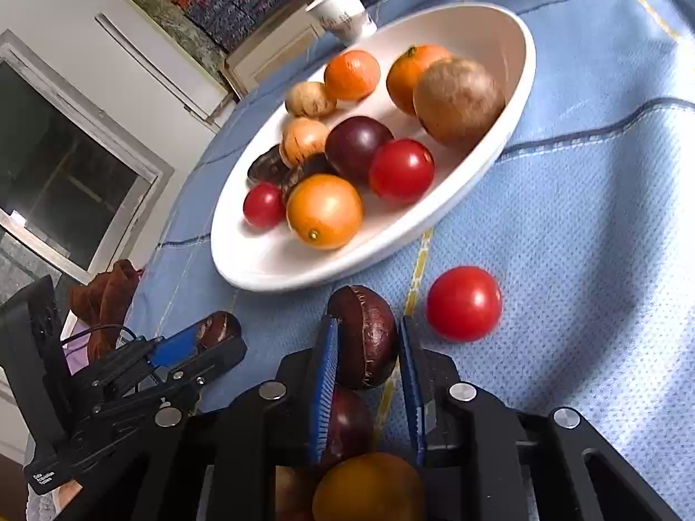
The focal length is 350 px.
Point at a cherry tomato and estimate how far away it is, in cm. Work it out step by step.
Pixel: (464, 306)
Endpoints: (464, 266), (464, 342)
Apparent size = 342 - 266 = 76 px
Physical size ≈ 2.6 cm
Depth = focal length · physical size / apparent size = 350 · 2.6 / 76 = 12.0 cm
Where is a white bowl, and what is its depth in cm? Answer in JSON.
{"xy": [253, 260], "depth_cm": 21.6}
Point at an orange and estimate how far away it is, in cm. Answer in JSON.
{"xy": [352, 75], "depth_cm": 24.8}
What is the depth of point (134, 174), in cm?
124.1
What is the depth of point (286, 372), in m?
0.09
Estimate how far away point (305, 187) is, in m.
0.16
